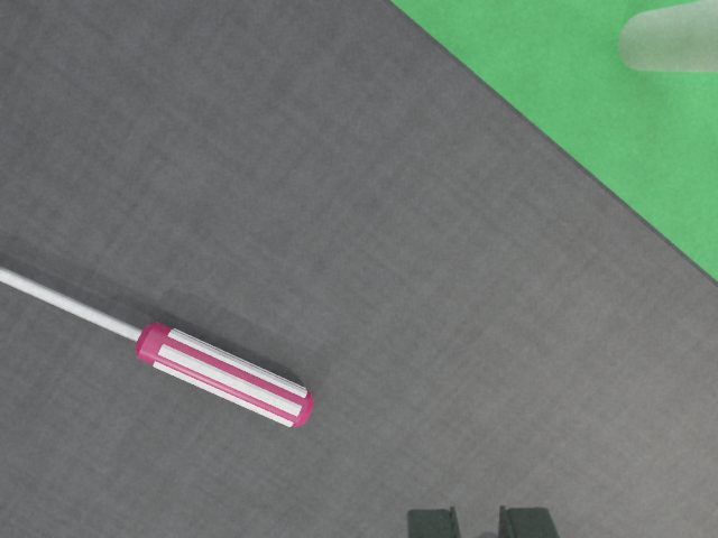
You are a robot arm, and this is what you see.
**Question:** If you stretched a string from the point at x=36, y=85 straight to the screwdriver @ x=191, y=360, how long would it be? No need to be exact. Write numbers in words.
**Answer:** One hundred nineteen millimetres

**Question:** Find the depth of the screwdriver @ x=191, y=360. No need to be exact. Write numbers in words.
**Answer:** Two hundred thirty-nine millimetres

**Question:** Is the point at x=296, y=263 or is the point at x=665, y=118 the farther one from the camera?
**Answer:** The point at x=665, y=118

